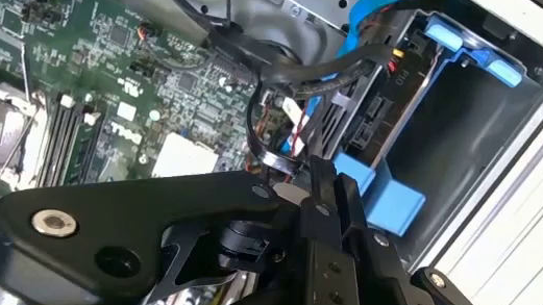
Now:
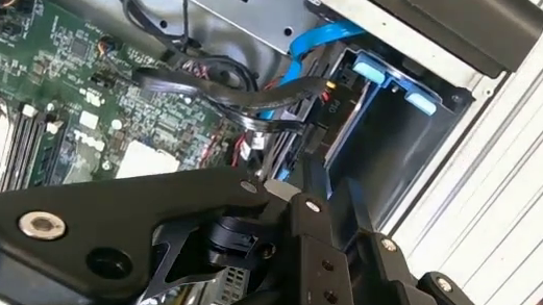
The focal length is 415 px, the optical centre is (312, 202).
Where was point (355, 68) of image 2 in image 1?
[428, 32]
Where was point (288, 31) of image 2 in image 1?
[343, 3]
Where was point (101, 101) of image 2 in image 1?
[139, 91]
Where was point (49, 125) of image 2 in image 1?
[87, 116]
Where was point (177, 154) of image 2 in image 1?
[216, 147]
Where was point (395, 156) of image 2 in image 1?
[461, 142]
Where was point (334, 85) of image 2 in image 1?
[401, 54]
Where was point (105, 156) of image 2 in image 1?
[142, 150]
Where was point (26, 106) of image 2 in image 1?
[64, 97]
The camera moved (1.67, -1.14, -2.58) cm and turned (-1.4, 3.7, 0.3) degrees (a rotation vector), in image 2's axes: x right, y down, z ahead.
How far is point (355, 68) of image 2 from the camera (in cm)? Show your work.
Same point in image 1: (428, 32)
Lens distortion: small
With the camera's turn undone = (428, 32) rotated by (1.4, -3.7, -0.3) degrees = (400, 22)
Disparity in y = 22 − 68 = -46 px
Pixels from centre = 22 − 202 = -180 px
Depth = (focal length × move down − pixels from centre × move ahead) ÷ disparity = (415 × (-1.14) − (-180) × (-2.58)) ÷ (-46) = (-473.1 − 464.4) ÷ (-46) = -937.5 ÷ (-46) = 20.4 cm
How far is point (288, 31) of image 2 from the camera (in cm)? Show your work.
Same point in image 1: (343, 3)
Lens distortion: small
With the camera's turn undone = (343, 3) rotated by (1.4, -3.7, -0.3) degrees = (315, -9)
Disparity in y = -9 − 31 = -40 px
Pixels from centre = -9 − 202 = -211 px
Depth = (focal length × move down − pixels from centre × move ahead) ÷ disparity = (415 × (-1.14) − (-211) × (-2.58)) ÷ (-40) = (-473.1 − 544.38) ÷ (-40) = -1017.48 ÷ (-40) = 25.4 cm
